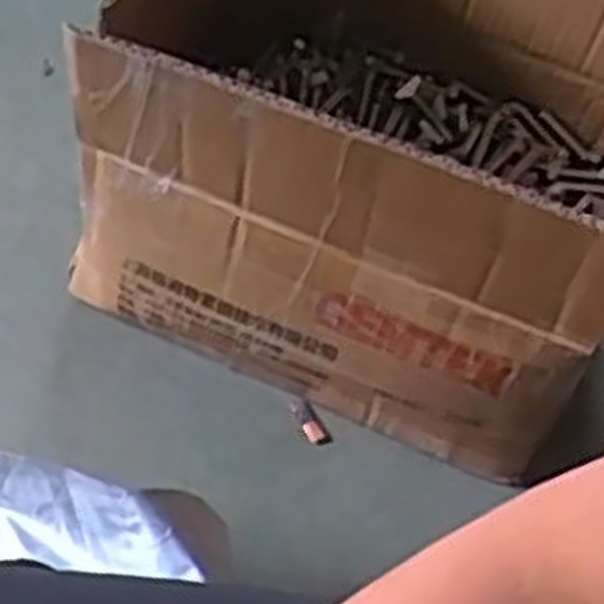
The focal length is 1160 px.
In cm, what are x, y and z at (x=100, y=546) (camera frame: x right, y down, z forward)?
(-12.1, 14.7, 68.5)

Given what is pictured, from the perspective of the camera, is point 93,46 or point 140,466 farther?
point 140,466

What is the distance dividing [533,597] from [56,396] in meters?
0.53

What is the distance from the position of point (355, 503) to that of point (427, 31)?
0.33 meters

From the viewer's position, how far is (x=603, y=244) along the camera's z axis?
60.2cm

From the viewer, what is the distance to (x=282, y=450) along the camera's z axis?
2.681ft

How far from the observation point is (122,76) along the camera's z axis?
2.141ft

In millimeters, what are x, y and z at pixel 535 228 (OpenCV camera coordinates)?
(117, -36, 616)

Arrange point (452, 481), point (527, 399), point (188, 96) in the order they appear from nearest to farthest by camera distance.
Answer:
point (188, 96) → point (527, 399) → point (452, 481)

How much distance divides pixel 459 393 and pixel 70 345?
284 millimetres

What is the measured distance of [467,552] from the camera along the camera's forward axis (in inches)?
14.13

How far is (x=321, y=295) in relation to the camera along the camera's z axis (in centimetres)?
73.6

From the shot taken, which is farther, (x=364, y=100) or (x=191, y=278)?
(x=364, y=100)

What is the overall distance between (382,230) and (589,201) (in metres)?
0.24

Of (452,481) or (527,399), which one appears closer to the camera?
(527,399)

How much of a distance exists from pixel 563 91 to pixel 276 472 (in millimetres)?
328

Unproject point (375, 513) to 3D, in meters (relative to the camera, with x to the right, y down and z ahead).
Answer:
(0.050, 0.145, 0.796)

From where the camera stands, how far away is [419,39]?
2.777 ft

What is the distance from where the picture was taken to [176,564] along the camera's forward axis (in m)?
0.65

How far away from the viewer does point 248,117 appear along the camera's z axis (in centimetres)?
63.3

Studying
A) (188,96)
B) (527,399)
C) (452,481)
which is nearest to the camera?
(188,96)

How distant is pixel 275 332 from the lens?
775 millimetres
